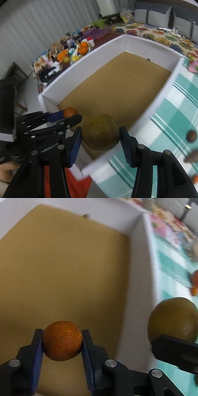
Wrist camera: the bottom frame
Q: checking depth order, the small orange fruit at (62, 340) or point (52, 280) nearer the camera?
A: the small orange fruit at (62, 340)
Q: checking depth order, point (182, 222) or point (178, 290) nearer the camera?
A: point (178, 290)
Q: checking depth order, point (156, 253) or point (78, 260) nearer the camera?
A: point (156, 253)
